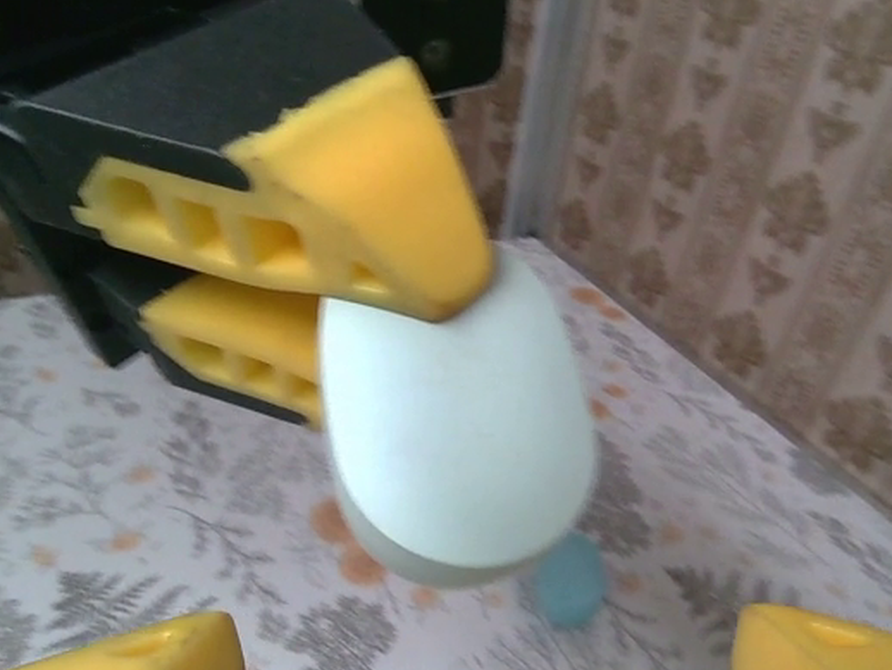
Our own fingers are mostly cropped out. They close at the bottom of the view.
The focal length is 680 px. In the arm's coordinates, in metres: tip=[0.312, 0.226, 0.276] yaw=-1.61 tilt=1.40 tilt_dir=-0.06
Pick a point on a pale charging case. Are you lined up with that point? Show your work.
Pale charging case: pixel (458, 428)
Spot straight below the gripper: (488, 641)
Error right in the picture ≈ -0.008 m
Error up in the picture ≈ 0.019 m
Picture right, in the arm's axes = (cos(yaw), sin(yaw)) = (cos(-1.61), sin(-1.61)) = (-0.039, -0.999)
Picture up, in the arm's axes = (-sin(yaw), cos(yaw)) = (0.999, -0.039)
Move = error right * picture right + error up * picture up = -0.008 * (-0.039, -0.999) + 0.019 * (0.999, -0.039) = (0.019, 0.007) m
Goal = tip + move = (0.312, 0.226) + (0.019, 0.007) = (0.331, 0.233) m
Length of the move = sqrt(0.019^2 + 0.007^2) = 0.02025 m
Lined up (within 0.02 m)? 0.02025 >= 0.02, so no
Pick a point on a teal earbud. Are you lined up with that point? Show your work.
Teal earbud: pixel (570, 579)
Spot straight below the gripper: (488, 641)
Error right in the picture ≈ 0.088 m
Error up in the picture ≈ 0.206 m
Picture right, in the arm's axes = (cos(yaw), sin(yaw)) = (cos(-1.61), sin(-1.61)) = (-0.039, -0.999)
Picture up, in the arm's axes = (-sin(yaw), cos(yaw)) = (0.999, -0.039)
Move = error right * picture right + error up * picture up = 0.088 * (-0.039, -0.999) + 0.206 * (0.999, -0.039) = (0.202, -0.096) m
Goal = tip + move = (0.312, 0.226) + (0.202, -0.096) = (0.514, 0.130) m
Length of the move = sqrt(0.202^2 + (-0.096)^2) = 0.224 m
Lined up (within 0.02 m)? 0.224 >= 0.02, so no
